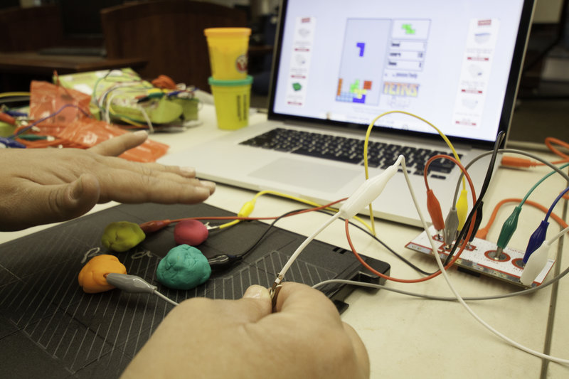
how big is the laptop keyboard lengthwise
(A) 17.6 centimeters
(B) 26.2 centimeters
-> (B)
